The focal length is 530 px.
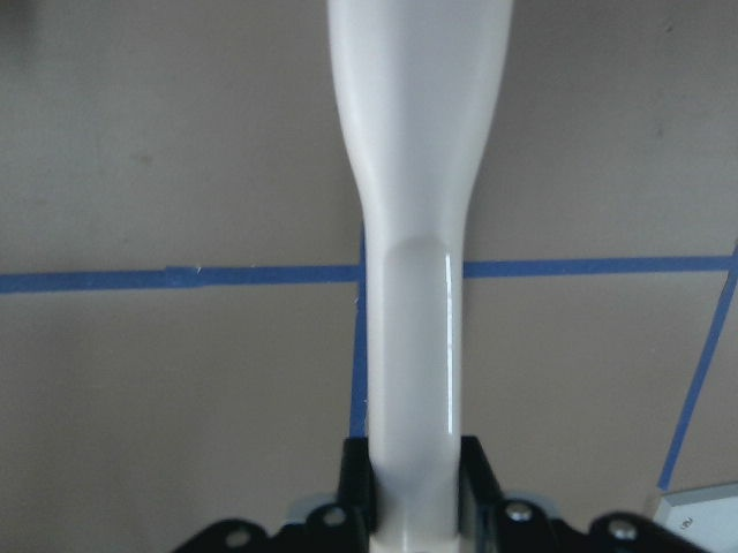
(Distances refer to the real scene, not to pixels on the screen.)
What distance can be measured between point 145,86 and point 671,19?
0.263 m

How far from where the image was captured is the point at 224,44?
233 mm

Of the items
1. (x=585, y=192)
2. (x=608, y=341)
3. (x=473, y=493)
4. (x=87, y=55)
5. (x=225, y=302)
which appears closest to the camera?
(x=473, y=493)

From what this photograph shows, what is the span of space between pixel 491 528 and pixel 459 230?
0.067 metres

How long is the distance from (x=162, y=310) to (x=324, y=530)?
195 mm

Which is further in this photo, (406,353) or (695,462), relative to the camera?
(695,462)

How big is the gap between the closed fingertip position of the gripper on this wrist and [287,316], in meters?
0.147

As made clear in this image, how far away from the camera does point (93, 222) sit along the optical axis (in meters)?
0.249

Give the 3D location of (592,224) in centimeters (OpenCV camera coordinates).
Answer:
(12.6, -2.9, 31.0)

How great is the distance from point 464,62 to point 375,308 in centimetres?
6.1

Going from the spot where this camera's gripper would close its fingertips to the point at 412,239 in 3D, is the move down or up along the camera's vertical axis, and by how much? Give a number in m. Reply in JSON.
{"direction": "up", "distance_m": 0.068}

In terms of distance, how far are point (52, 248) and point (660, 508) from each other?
1.500 ft

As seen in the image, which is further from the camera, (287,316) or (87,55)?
(287,316)

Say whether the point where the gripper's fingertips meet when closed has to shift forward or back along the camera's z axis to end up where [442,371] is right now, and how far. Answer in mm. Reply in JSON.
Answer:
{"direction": "back", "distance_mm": 30}

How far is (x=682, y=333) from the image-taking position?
0.358m

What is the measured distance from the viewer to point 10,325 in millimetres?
259

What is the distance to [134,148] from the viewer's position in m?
0.241

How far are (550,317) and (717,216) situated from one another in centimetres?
12.1

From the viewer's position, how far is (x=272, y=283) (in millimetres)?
281

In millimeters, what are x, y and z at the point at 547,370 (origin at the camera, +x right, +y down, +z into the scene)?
(111, 63, 344)

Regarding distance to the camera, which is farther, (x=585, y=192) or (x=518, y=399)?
(x=518, y=399)

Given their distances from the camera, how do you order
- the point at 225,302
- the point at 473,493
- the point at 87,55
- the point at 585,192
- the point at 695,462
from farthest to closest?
the point at 695,462 → the point at 585,192 → the point at 225,302 → the point at 87,55 → the point at 473,493

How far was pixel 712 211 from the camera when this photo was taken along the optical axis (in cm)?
32.7

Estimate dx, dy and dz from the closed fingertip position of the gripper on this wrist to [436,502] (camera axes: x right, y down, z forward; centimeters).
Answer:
(0.4, -0.3, -2.8)

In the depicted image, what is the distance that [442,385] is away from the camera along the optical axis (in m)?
0.130

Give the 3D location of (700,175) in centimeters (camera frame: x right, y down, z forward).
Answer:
(19.3, -5.8, 31.5)

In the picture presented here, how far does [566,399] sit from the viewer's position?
35.7 cm
